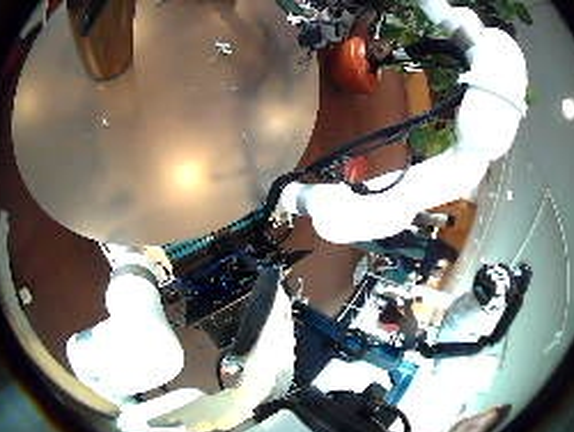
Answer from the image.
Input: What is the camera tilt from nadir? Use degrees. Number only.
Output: 44
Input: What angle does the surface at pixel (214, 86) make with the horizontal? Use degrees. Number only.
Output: 0
